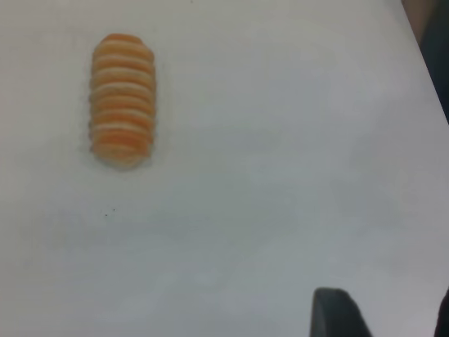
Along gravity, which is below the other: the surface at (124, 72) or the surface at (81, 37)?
the surface at (81, 37)
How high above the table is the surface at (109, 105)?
4.3 centimetres
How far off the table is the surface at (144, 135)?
3.4 centimetres
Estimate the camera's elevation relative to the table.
42.0 centimetres
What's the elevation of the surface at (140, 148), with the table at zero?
3.2 centimetres
